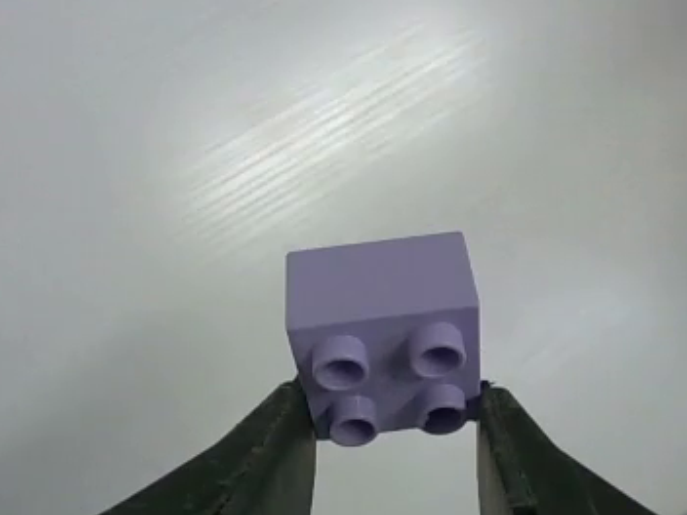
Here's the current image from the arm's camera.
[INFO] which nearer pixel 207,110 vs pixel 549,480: Pixel 549,480
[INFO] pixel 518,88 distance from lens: 38.5 cm
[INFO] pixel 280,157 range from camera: 35.0 cm
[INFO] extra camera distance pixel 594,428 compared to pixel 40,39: 7.0 cm
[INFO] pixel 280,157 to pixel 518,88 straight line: 12.8 cm
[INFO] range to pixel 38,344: 32.1 cm
